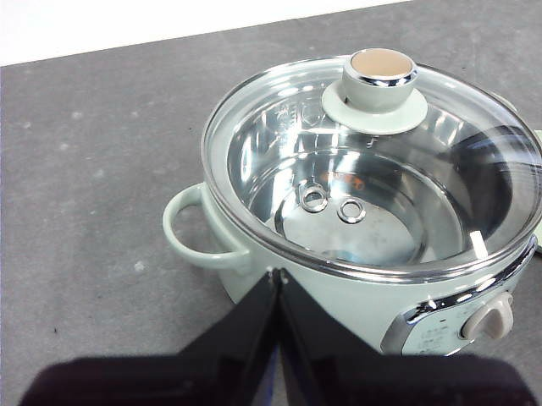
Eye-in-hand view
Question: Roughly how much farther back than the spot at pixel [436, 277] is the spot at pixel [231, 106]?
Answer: Around 4.2 in.

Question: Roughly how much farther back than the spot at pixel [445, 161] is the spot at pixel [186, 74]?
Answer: Around 11.1 in.

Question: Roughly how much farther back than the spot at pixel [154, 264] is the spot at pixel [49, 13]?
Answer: Around 9.5 in.

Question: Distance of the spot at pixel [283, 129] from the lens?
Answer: Around 14.0 in.

